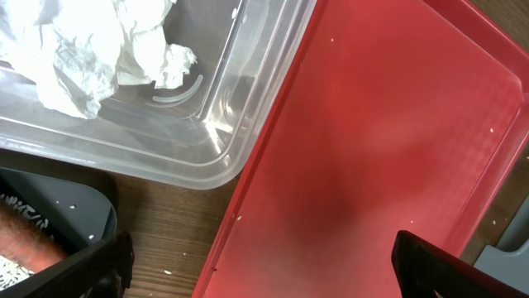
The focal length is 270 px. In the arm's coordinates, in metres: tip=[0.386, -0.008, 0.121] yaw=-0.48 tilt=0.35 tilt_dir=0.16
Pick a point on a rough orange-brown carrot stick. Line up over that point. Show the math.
Rough orange-brown carrot stick: pixel (28, 247)
Spot straight below the gripper: (218, 152)
Error right in the image ≈ -0.133 m
Error up in the image ≈ -0.057 m
Image right, in the arm's axes = (cos(yaw), sin(yaw)) = (cos(-0.48), sin(-0.48)) = (0.887, -0.462)
Image up, in the arm's axes = (-sin(yaw), cos(yaw)) = (0.462, 0.887)
Move = error right * image right + error up * image up = -0.133 * (0.887, -0.462) + (-0.057) * (0.462, 0.887) = (-0.144, 0.011) m
New position = tip + move = (0.386, -0.008) + (-0.144, 0.011) = (0.242, 0.003) m
Distance to move = sqrt((-0.144)^2 + 0.011^2) = 0.144 m
Already lined up (within 0.02 m)? 0.144 >= 0.02, so no
